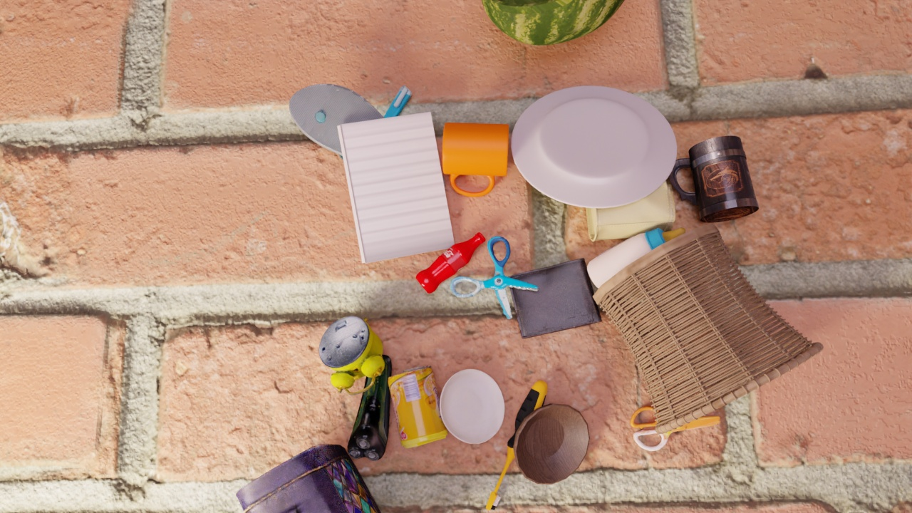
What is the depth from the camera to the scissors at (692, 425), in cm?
92.9
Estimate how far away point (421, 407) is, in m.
0.897
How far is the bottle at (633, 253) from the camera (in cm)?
93.2
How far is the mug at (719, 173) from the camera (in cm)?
96.7
